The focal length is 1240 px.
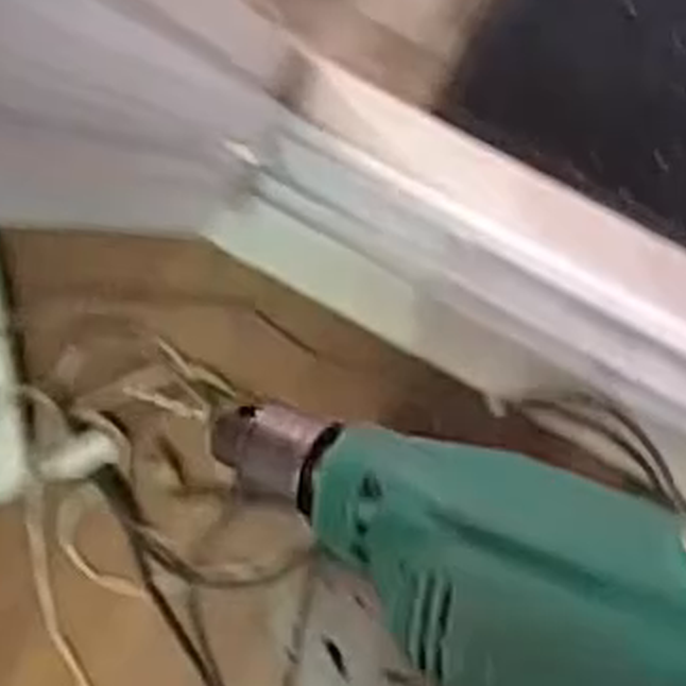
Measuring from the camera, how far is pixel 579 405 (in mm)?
1033

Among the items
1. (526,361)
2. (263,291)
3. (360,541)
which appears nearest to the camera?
(360,541)

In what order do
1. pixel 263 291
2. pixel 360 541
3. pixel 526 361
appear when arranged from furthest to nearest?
pixel 263 291, pixel 526 361, pixel 360 541

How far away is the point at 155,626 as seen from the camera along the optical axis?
1.170 metres

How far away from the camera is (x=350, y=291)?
1.031 meters

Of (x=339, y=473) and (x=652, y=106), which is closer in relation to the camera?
(x=339, y=473)

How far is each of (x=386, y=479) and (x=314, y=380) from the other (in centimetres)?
79.1

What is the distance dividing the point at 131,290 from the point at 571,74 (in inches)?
17.42

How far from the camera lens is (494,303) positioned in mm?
1057

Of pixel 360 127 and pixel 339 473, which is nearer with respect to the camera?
pixel 339 473

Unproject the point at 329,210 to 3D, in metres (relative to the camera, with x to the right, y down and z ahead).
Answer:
(-0.011, -0.113, 1.050)

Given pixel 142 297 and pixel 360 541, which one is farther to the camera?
pixel 142 297

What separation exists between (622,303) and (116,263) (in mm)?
456

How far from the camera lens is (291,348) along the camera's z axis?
114.0 centimetres

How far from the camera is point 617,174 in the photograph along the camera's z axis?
1076mm

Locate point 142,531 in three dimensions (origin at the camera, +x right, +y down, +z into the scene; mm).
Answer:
(-185, 173, 1156)

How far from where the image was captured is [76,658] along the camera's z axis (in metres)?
1.189

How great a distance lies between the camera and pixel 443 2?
1.090 meters

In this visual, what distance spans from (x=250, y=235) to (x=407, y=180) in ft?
0.470

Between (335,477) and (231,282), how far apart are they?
31.07 inches

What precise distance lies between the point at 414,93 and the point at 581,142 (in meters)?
0.157

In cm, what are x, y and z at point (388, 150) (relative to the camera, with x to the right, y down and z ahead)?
(3.9, -16.6, 105.4)

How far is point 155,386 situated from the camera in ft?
3.752
